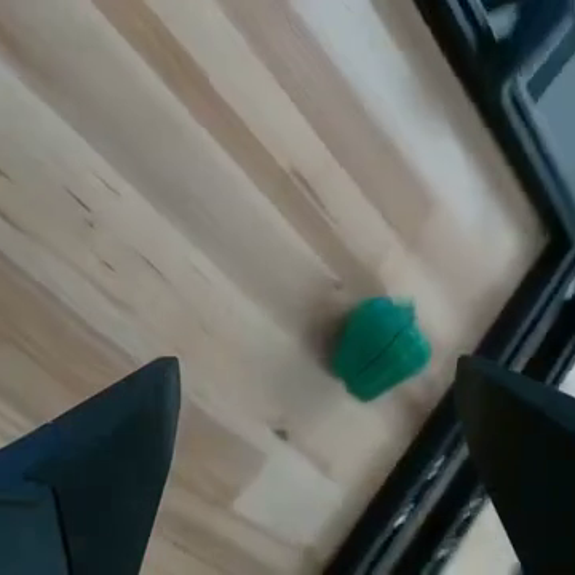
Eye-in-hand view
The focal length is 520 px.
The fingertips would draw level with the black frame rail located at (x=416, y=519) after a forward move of 6.5 inches.
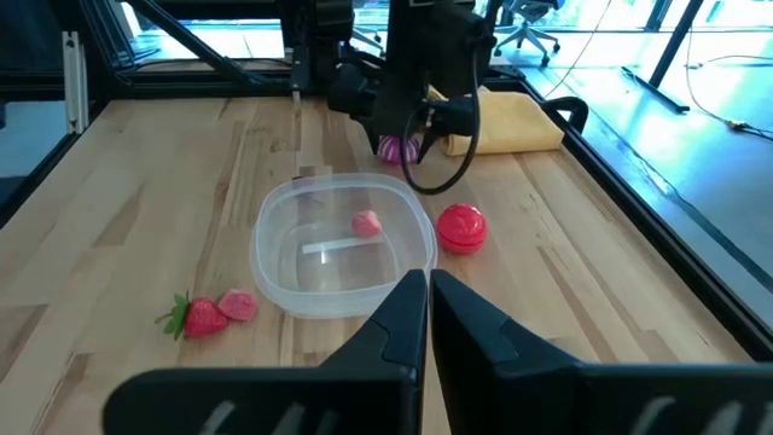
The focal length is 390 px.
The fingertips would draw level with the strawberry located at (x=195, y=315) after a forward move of 7.4 inches.
